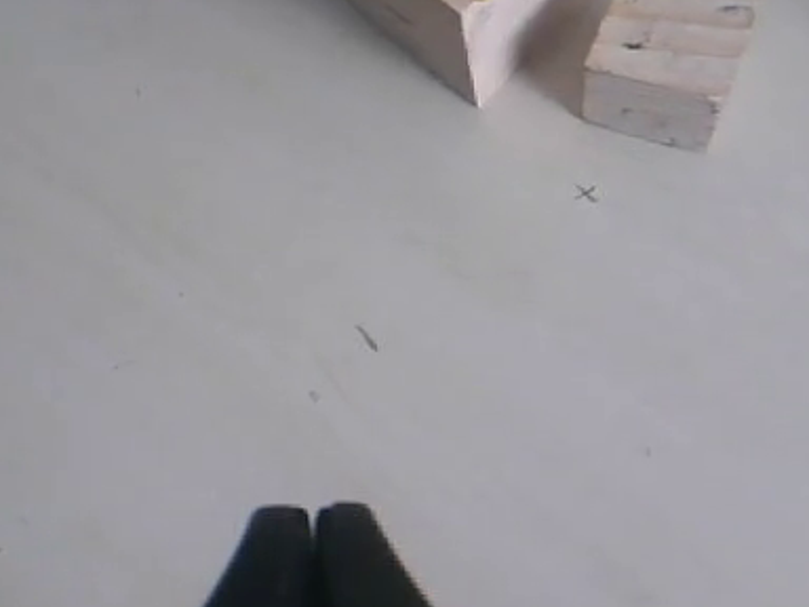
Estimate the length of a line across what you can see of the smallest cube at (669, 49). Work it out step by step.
Actual span: about 5.0 cm
Endpoints: (600, 27), (736, 72)
Span in the image = sqrt((736 - 600)^2 + (72 - 27)^2) = 143 px
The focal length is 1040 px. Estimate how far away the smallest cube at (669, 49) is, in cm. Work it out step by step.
Depth = focal length * actual span / span in the image = 1040 * 5.0 / 143 = 36.4 cm
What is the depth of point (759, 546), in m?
0.377
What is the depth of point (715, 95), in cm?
37.0
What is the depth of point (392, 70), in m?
0.460
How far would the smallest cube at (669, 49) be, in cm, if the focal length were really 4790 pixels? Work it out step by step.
Depth = focal length * actual span / span in the image = 4790 * 5.0 / 143 = 167.5 cm
